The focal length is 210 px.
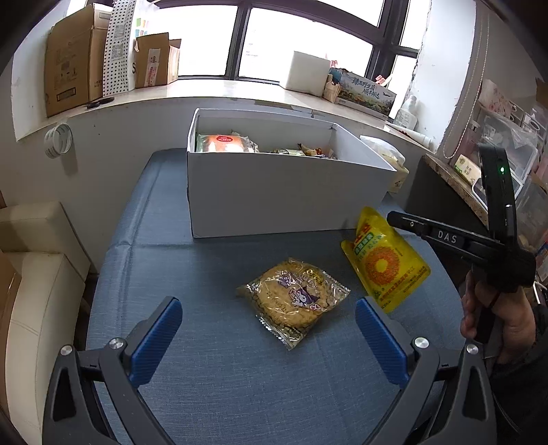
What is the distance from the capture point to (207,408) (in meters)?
0.133

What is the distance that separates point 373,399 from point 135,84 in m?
0.988

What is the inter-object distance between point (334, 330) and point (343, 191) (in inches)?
6.94

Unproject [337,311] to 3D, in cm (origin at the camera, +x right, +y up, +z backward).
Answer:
(7.8, -8.6, -22.7)

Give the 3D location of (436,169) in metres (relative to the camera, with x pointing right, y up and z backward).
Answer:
(0.562, 0.228, -0.520)

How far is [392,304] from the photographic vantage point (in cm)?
22.1

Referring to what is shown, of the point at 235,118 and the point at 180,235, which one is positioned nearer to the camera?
the point at 180,235

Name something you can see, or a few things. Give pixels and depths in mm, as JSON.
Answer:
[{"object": "glossy yellow pouch", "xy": [385, 264], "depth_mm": 229}, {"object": "white cardboard box", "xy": [274, 202], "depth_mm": 252}, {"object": "blue table", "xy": [219, 377], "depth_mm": 157}, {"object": "crinkly wrapped round cake", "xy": [293, 300], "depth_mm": 208}]

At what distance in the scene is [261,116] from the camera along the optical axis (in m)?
0.351

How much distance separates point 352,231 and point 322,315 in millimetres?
169

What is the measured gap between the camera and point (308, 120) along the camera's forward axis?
0.377 metres

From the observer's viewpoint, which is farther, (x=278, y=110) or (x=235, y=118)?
(x=278, y=110)

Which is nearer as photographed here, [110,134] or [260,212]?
[260,212]

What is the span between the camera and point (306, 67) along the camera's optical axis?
2.030 feet

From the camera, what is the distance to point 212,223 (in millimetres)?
252

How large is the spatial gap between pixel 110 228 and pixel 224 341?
625 millimetres

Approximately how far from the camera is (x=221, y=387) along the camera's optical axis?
0.150m

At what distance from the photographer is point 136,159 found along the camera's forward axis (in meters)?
0.425
